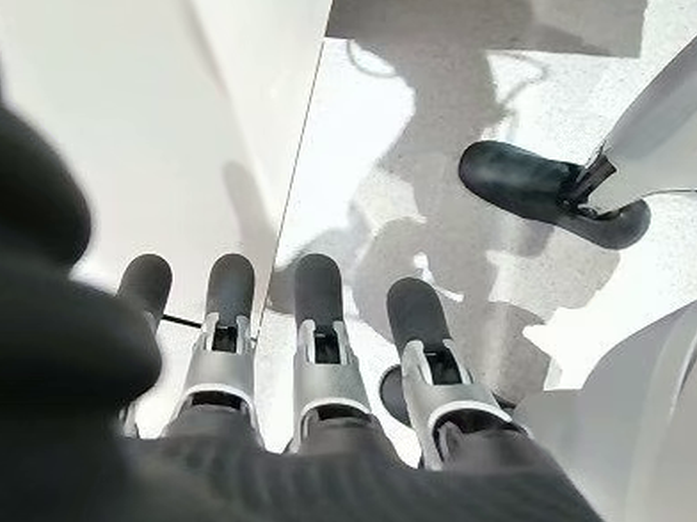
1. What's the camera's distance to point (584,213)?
~59.5 cm
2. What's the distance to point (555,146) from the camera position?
~67.1 cm
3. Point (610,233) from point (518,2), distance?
~30.2 cm
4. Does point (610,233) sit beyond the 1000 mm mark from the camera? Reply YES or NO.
NO
